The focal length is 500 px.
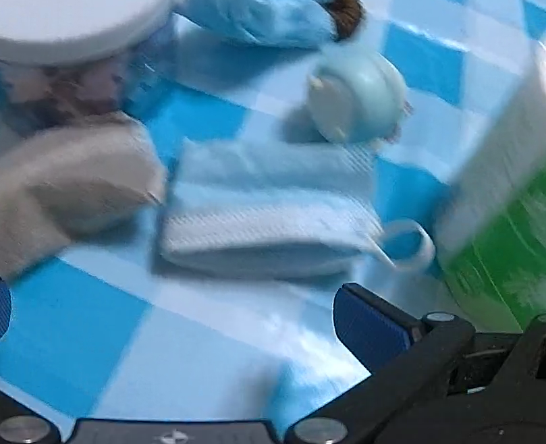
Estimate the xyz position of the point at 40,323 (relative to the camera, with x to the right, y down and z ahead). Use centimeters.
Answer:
(-9.2, 4.3, 18.5)

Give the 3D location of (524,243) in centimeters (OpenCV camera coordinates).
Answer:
(9.4, 1.0, 17.1)

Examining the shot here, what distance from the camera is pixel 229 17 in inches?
8.74

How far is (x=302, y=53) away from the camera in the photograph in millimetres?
282

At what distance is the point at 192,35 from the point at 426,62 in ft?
0.481

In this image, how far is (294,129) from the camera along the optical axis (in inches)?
10.01

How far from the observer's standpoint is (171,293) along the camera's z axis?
0.201 metres

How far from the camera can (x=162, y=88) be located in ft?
0.773

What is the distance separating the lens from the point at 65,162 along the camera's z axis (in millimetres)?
188

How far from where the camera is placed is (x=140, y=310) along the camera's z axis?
0.196 metres

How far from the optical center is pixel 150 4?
0.601ft

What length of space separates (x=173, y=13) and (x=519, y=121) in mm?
152

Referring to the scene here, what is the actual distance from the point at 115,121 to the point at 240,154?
5.8 cm

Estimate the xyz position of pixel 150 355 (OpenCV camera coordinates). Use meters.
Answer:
(-0.046, 0.053, 0.188)

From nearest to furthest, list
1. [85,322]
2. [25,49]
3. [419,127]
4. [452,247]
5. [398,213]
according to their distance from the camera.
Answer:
1. [25,49]
2. [85,322]
3. [452,247]
4. [398,213]
5. [419,127]

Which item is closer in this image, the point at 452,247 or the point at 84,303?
the point at 84,303

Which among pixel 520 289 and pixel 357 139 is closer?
pixel 520 289

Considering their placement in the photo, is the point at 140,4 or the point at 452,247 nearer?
the point at 140,4

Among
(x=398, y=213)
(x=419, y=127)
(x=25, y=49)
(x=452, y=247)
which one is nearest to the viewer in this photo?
(x=25, y=49)

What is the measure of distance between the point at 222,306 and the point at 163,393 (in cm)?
4.3

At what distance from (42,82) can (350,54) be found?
139mm

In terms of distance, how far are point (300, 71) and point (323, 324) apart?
0.471ft

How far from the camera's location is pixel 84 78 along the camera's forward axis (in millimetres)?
191
